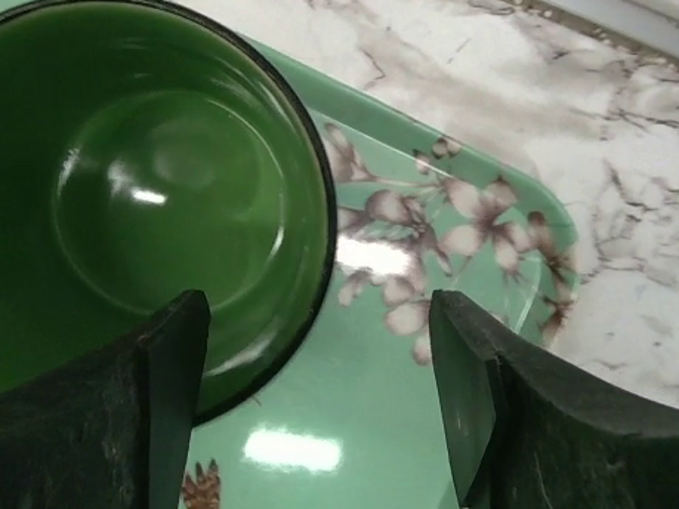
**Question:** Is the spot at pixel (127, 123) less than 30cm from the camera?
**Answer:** Yes

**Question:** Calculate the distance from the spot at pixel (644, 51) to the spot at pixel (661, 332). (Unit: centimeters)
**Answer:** About 13.6cm

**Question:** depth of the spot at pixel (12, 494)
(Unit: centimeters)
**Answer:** About 6.0cm

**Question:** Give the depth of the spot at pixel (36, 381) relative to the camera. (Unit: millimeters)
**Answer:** About 90mm

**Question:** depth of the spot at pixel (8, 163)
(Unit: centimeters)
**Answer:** About 15.1cm

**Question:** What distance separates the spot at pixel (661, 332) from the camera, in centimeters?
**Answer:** About 28.4cm

